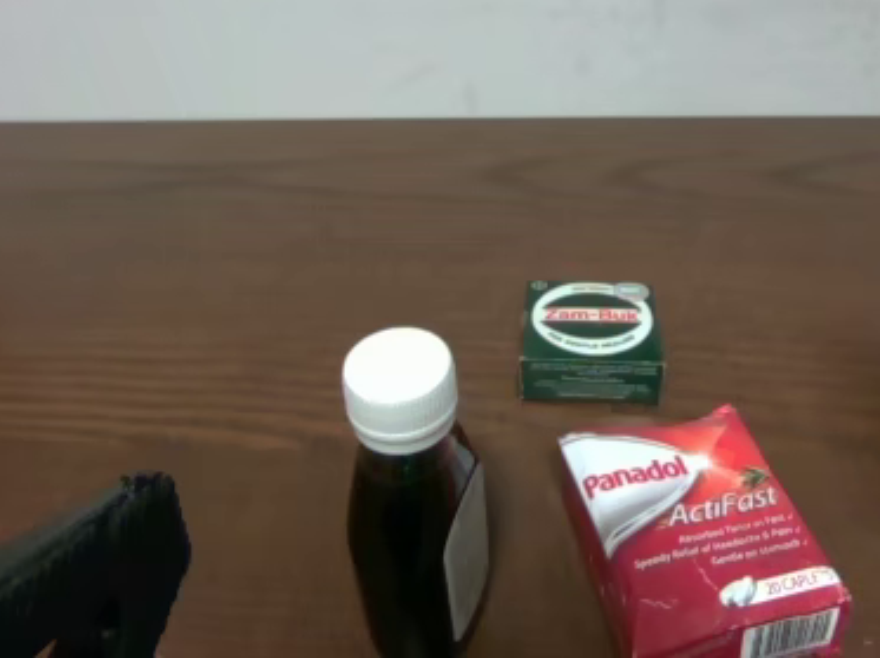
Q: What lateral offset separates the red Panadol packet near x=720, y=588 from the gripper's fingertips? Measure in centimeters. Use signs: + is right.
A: +5.8
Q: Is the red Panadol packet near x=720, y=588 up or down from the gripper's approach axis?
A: down
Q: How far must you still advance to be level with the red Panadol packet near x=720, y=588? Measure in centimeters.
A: 8.7
